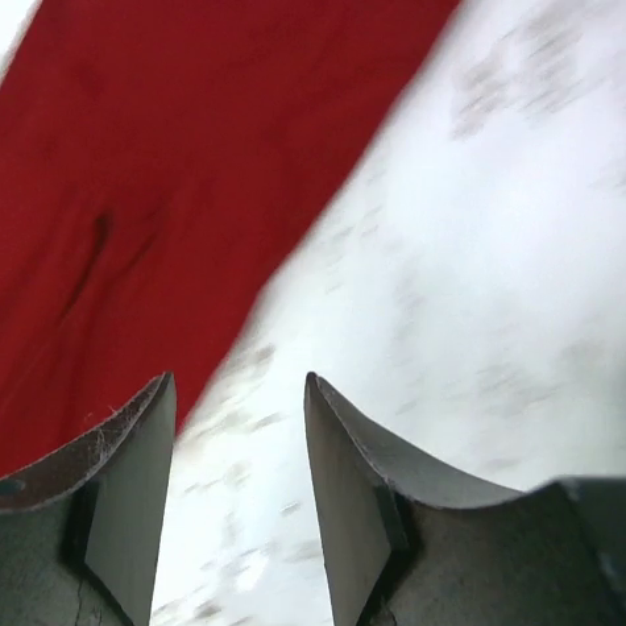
Say the marble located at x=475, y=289 is blown leftward. Does it drift toward the edge or the middle of the image? Answer: The middle.
Is there more horizontal room between the marble and the left edge of the photo than between it and the right edge? Answer: Yes.
